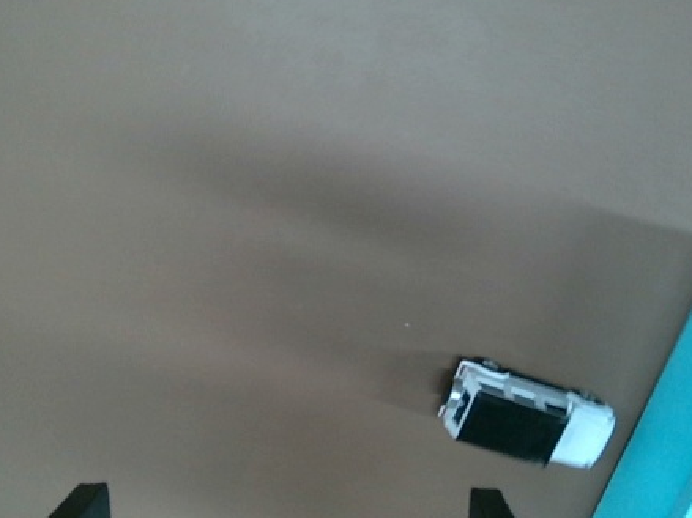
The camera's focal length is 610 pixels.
Of the pair the spot at pixel (x=14, y=515) and the jeep at (x=525, y=414), the one farther out is the spot at pixel (x=14, y=515).
Looking through the camera, the spot at pixel (x=677, y=216) is about 43cm away.
In this image, the depth of the spot at pixel (x=312, y=254) is roughly 44cm.
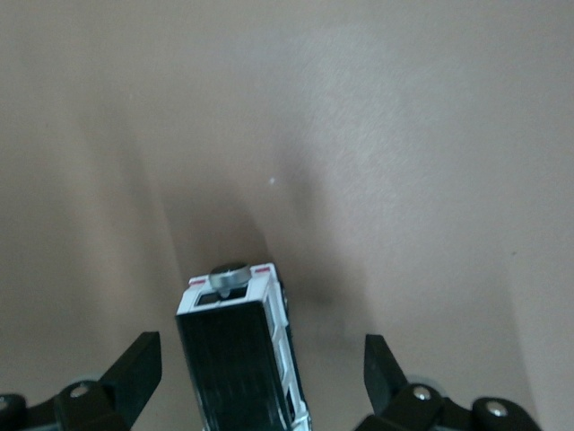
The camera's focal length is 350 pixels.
Of the pair the spot at pixel (x=22, y=170) and the jeep at (x=239, y=347), the one farther out is the spot at pixel (x=22, y=170).
Looking through the camera, the spot at pixel (x=103, y=67) is about 20cm away.
In this image, the depth of the spot at pixel (x=539, y=142) is roughly 19cm.
